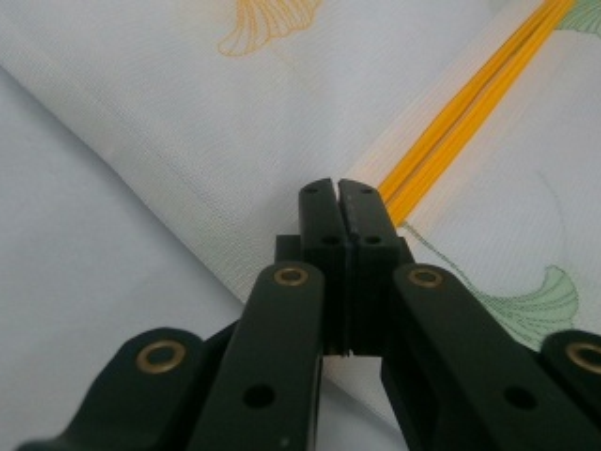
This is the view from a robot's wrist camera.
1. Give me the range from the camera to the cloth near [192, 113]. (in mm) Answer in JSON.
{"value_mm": 120}
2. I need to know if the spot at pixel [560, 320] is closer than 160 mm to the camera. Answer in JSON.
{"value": true}
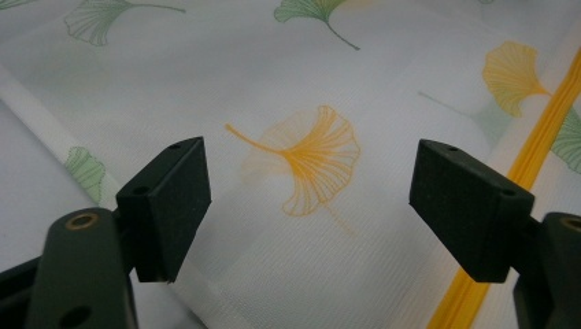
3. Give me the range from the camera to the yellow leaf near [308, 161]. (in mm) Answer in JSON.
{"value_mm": 132}
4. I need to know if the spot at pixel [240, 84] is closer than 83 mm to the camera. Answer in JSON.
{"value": false}
